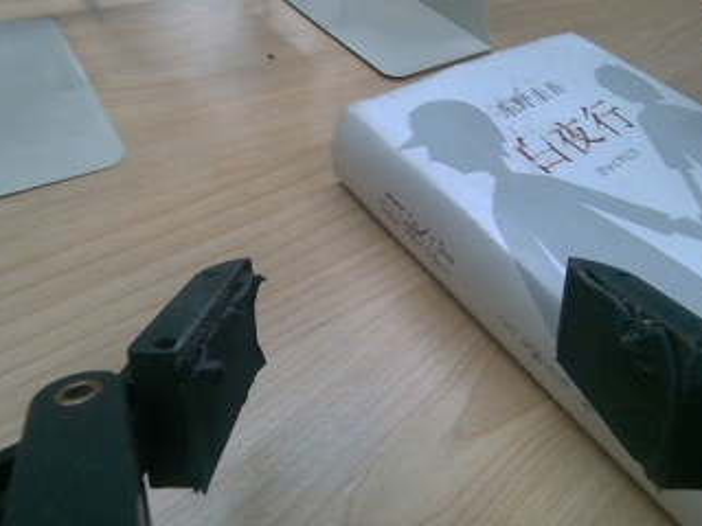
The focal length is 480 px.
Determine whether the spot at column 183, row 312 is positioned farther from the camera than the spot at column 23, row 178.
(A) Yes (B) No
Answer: B
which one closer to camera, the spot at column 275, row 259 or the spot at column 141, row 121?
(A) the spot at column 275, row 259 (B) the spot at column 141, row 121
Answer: A
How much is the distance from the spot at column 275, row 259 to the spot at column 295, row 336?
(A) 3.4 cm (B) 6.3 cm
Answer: A
